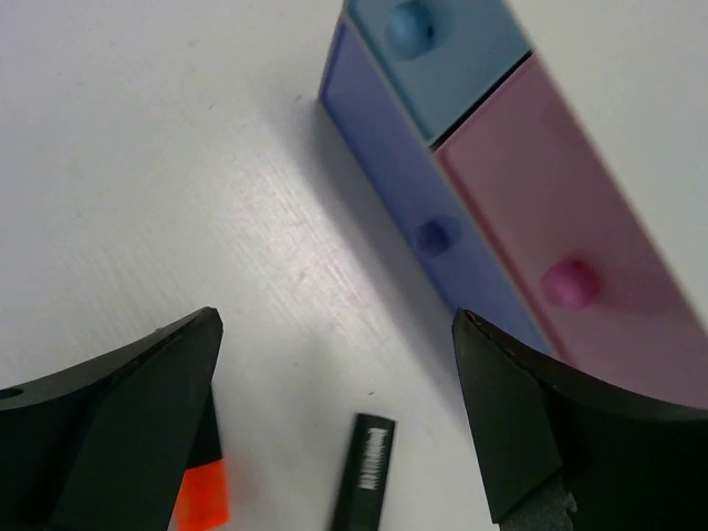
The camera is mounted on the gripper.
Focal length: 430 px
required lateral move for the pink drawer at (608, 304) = right
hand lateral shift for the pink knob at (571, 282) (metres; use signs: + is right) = +0.086
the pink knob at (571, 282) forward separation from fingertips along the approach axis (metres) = 0.016
